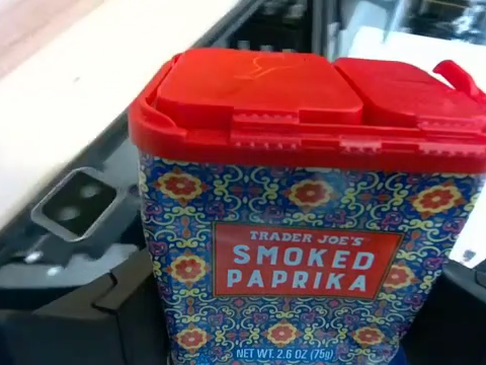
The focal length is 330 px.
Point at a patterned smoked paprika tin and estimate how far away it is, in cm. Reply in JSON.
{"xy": [318, 160], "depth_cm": 4.9}
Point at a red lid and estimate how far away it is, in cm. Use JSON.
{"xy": [233, 106], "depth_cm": 4.8}
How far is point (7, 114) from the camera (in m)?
0.181
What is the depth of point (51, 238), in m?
0.195
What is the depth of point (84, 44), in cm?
20.7
